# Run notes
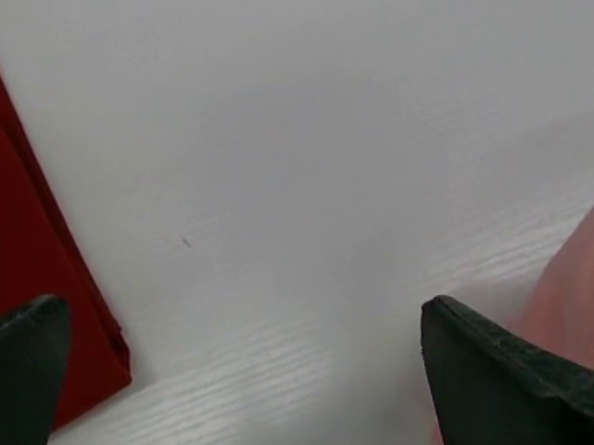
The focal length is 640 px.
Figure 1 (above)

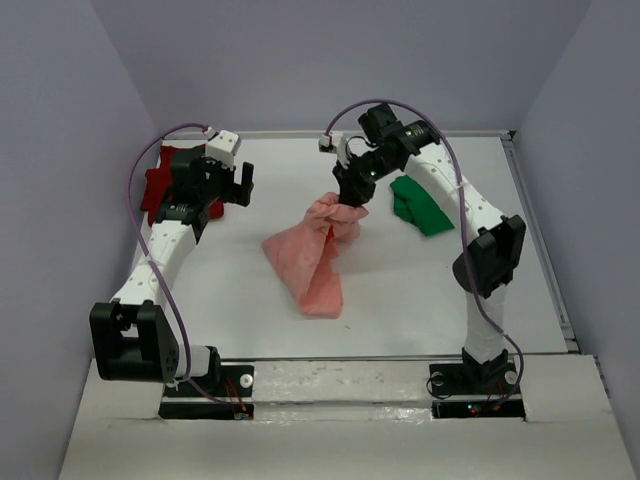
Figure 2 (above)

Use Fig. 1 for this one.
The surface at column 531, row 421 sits 9.0 centimeters from the camera.
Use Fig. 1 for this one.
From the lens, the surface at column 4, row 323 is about 11.9 centimeters away.
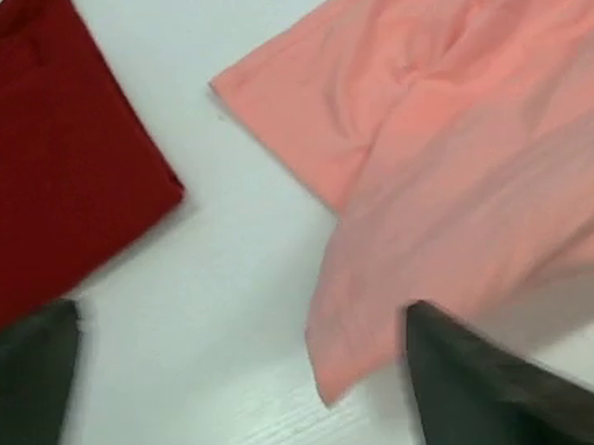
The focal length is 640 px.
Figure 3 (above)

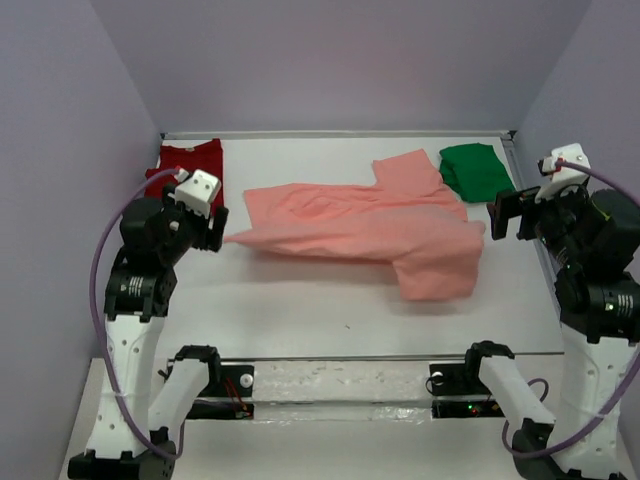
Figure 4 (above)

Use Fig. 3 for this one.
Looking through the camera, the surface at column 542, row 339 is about 40.5 centimeters away.
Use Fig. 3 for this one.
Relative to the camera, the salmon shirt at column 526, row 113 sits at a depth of 45.2 centimeters.
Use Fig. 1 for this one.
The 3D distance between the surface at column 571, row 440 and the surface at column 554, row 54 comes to 35.6 centimeters.
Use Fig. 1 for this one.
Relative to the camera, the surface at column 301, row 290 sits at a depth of 35.4 centimeters.
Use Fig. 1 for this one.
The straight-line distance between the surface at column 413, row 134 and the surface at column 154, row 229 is 16.1 centimeters.
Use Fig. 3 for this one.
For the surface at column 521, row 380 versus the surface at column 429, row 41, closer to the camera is the surface at column 521, row 380.
